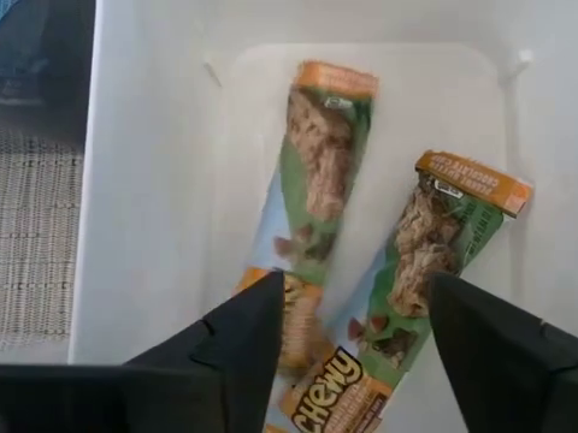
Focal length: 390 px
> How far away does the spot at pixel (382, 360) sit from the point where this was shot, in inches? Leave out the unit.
5.2
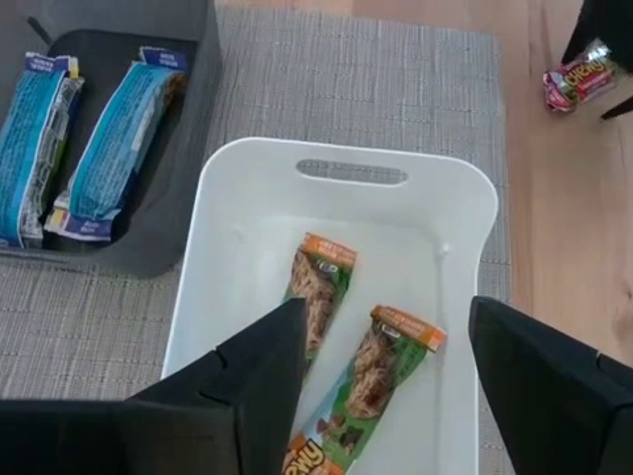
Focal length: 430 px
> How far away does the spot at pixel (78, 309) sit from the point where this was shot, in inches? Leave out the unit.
10.1
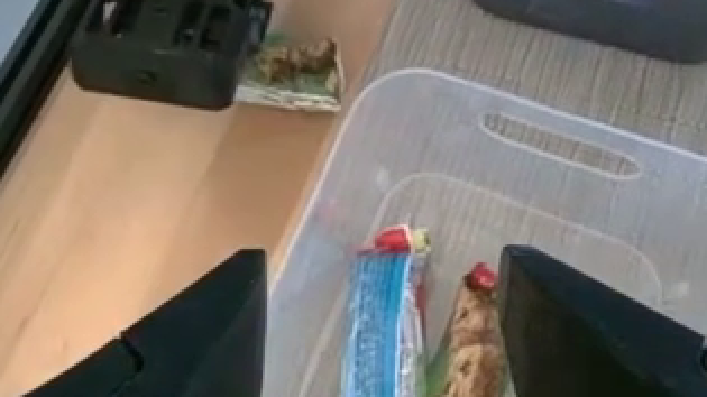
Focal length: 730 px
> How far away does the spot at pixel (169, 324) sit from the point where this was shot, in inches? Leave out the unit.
3.0
